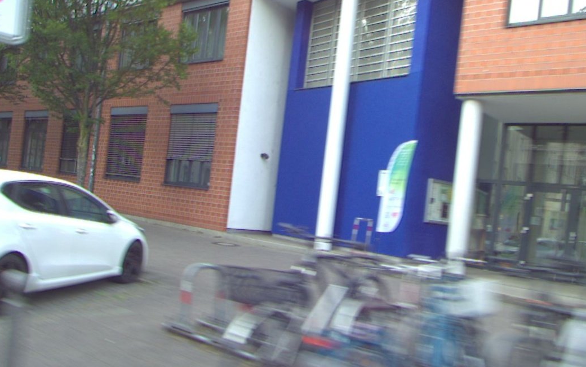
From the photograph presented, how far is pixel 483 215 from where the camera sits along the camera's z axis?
1428cm

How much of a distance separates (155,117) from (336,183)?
7672mm

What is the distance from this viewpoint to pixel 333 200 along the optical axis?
1403 centimetres

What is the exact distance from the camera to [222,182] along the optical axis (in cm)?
1633

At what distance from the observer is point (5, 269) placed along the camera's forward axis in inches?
233

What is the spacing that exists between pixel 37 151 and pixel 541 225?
20679 millimetres

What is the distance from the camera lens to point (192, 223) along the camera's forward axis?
55.9ft

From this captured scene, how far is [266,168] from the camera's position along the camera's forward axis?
1727 cm

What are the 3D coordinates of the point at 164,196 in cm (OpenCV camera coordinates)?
(-416, 43, 1814)

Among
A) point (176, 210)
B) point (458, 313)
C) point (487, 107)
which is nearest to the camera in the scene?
point (458, 313)

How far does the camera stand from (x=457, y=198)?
11652 mm

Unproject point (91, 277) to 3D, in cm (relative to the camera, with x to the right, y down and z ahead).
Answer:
(-265, 119, 737)

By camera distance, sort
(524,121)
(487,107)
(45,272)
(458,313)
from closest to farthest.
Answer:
(458,313) → (45,272) → (487,107) → (524,121)

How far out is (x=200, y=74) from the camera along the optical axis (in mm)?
17503

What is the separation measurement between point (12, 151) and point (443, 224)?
2098 cm

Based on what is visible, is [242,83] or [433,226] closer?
[433,226]

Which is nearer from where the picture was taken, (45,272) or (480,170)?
(45,272)

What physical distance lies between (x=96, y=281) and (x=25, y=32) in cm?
477

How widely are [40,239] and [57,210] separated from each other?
473mm

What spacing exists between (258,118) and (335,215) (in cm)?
418

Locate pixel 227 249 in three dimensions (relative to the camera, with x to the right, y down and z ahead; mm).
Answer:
(-1579, 1520, 13385)

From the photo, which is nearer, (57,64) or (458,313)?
(458,313)

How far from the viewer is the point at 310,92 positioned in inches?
627
